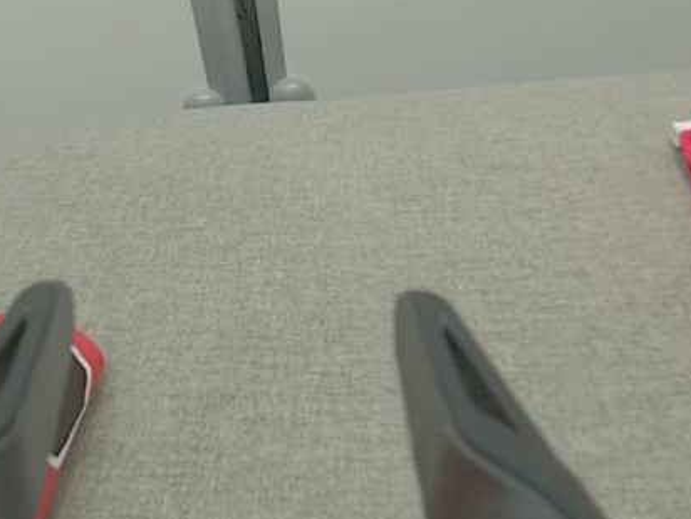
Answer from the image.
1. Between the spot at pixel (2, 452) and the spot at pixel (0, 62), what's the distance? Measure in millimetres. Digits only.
713
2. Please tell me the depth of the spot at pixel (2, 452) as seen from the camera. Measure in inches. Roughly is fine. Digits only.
3
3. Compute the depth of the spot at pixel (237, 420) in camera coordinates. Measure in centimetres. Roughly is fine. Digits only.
22
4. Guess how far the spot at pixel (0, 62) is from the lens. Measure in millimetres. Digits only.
705
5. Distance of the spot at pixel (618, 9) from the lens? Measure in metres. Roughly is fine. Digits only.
0.67
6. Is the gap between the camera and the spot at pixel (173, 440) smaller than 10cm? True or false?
False.
